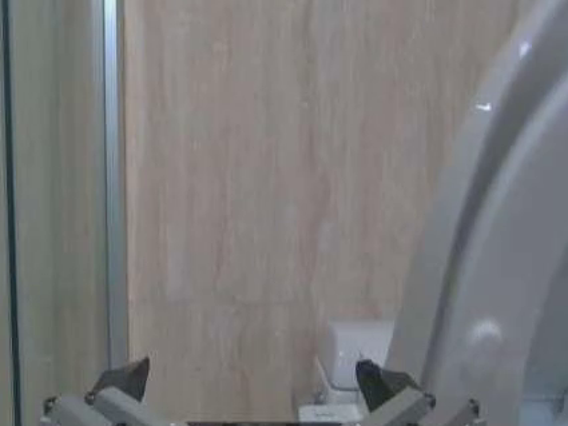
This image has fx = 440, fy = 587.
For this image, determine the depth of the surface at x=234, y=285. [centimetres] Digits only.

80.8

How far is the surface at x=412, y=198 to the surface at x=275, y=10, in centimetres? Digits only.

37.6

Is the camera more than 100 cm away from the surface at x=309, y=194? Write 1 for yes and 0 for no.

0

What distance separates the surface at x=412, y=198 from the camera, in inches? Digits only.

34.4

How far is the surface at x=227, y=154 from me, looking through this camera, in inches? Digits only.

32.2

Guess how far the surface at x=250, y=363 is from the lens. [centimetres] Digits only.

80.4

